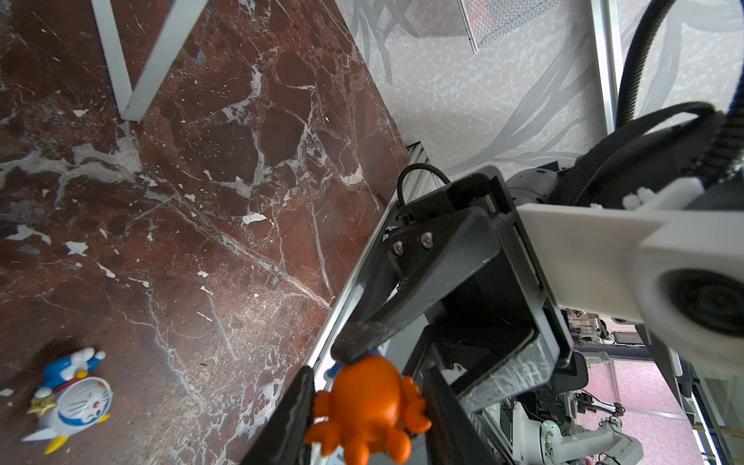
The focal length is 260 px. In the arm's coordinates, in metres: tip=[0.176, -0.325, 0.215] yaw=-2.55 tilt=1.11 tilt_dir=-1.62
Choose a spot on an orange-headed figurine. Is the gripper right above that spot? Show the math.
Orange-headed figurine: pixel (368, 402)
Going straight down, the gripper lands at: (368, 382)
Offset right in the image ≈ -0.011 m
Offset up in the image ≈ -0.004 m
Image right, in the arm's axes = (cos(yaw), sin(yaw)) = (cos(-2.55), sin(-2.55)) = (-0.830, -0.558)
Image up, in the arm's axes = (-sin(yaw), cos(yaw)) = (0.558, -0.830)
Move = offset right × image right + offset up × image up = -0.011 × (-0.830, -0.558) + (-0.004) × (0.558, -0.830) = (0.007, 0.009) m
New position = tip + move = (0.176, -0.325) + (0.007, 0.009) = (0.183, -0.316) m
Distance to move = √(0.007² + 0.009²) = 0.011 m
Lined up (within 0.02 m)? 0.011 < 0.02, so yes
